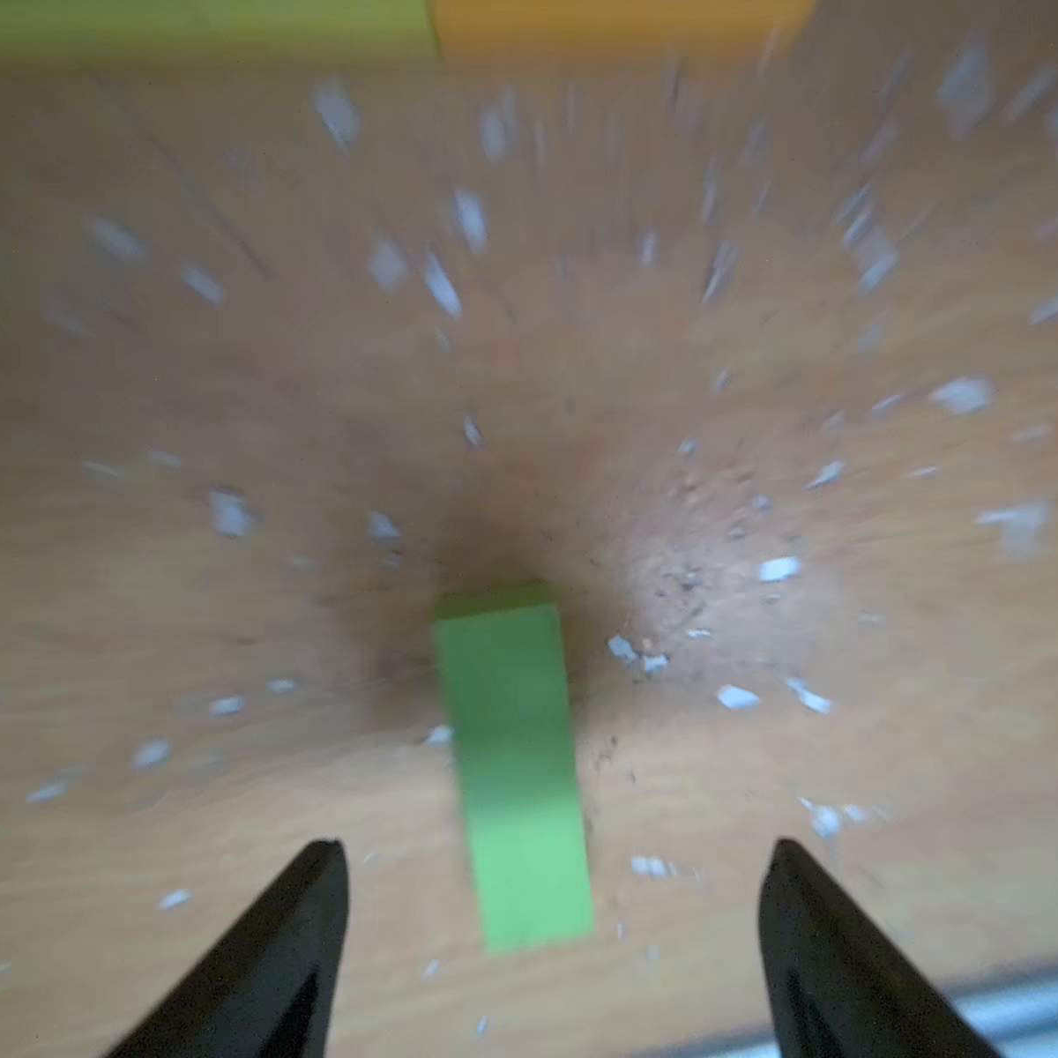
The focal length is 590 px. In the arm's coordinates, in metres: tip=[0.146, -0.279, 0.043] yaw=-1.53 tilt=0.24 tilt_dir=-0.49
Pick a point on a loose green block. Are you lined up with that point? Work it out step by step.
Loose green block: at (515, 769)
Going straight down, the gripper lands at: (525, 773)
Gap right in the image ≈ -0.002 m
Gap up in the image ≈ 0.001 m
Image right, in the arm's axes = (cos(yaw), sin(yaw)) = (cos(-1.53), sin(-1.53)) = (0.041, -0.999)
Image up, in the arm's axes = (-sin(yaw), cos(yaw)) = (0.999, 0.041)
Move = gap right × image right + gap up × image up = -0.002 × (0.041, -0.999) + 0.001 × (0.999, 0.041) = (0.001, 0.002) m
New position = tip + move = (0.146, -0.279) + (0.001, 0.002) = (0.147, -0.277) m
Length of the move = √(0.001² + 0.002²) = 0.002 m
Lined up (within 0.02 m)? 0.002 < 0.02, so yes
